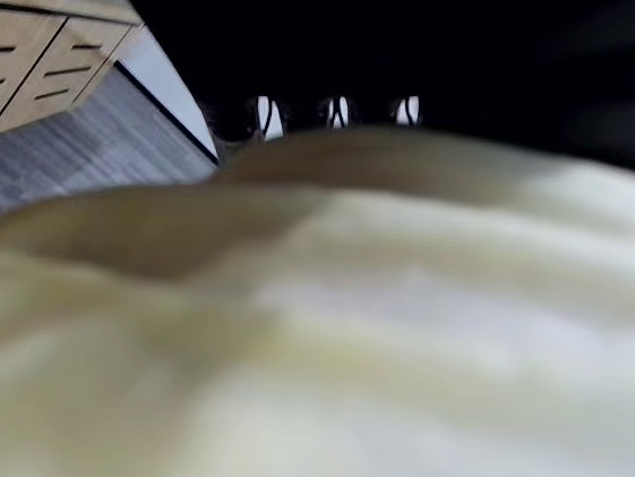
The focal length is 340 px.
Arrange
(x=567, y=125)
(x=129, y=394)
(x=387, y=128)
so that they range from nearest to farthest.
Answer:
1. (x=129, y=394)
2. (x=567, y=125)
3. (x=387, y=128)

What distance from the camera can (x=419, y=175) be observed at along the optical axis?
0.071 m

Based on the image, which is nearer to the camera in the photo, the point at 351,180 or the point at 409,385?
the point at 409,385

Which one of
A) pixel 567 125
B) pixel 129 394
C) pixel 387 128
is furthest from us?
pixel 387 128

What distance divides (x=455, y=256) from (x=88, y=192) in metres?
0.075

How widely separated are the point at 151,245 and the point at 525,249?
0.221ft

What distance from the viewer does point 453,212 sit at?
64mm

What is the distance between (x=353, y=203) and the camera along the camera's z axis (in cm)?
6.5

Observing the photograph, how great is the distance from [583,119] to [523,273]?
0.037 metres

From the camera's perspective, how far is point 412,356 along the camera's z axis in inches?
1.93

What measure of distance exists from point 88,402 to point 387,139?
77 mm

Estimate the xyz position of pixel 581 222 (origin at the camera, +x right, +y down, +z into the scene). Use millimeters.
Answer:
(50, -3, 64)

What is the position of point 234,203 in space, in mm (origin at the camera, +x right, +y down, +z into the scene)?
(-16, -7, 68)

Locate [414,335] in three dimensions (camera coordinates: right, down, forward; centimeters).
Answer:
(1.5, 1.5, 5.1)

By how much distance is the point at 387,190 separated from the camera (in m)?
0.068

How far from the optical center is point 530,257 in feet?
0.194

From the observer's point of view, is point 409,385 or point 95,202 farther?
point 95,202

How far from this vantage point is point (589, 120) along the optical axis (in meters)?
0.068

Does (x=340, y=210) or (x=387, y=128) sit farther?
(x=387, y=128)

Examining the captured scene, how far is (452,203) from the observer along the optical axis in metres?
0.066

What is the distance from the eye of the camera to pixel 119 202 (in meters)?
0.071

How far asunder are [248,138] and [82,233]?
0.159 feet
